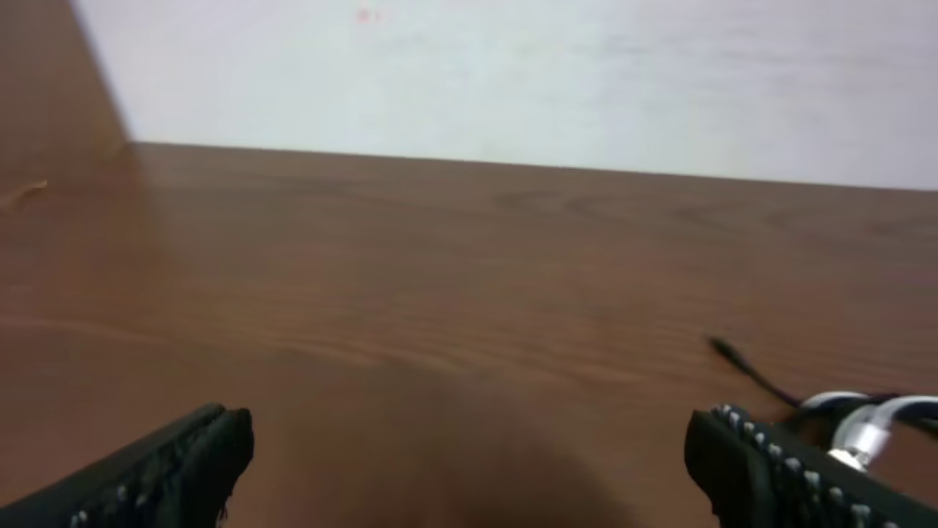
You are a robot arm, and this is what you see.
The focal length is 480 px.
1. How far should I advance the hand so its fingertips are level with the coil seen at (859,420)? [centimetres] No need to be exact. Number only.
14
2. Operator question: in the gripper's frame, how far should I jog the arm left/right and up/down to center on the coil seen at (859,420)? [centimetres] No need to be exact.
22 right / 13 down
